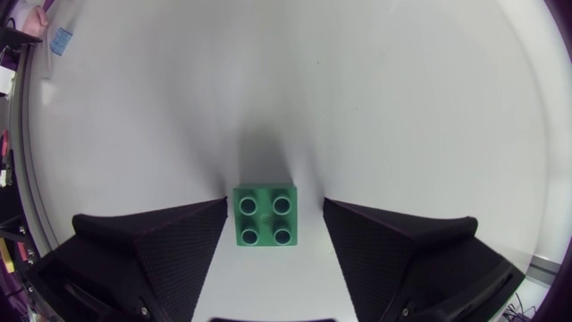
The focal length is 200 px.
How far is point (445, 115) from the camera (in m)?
0.12
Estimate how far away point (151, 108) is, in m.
0.12
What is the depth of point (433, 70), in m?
0.12
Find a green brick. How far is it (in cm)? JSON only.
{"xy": [265, 216], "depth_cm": 9.9}
